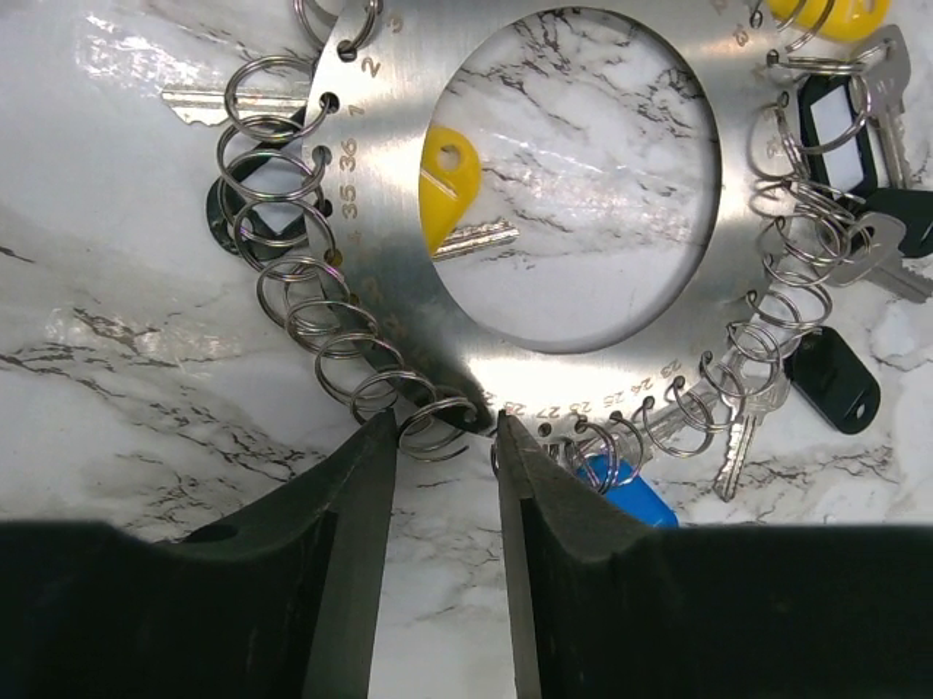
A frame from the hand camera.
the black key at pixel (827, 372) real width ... 0.022 m.
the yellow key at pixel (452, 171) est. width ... 0.015 m.
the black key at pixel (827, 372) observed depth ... 0.185 m.
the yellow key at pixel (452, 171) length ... 0.025 m.
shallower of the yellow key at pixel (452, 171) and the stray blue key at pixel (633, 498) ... The yellow key.
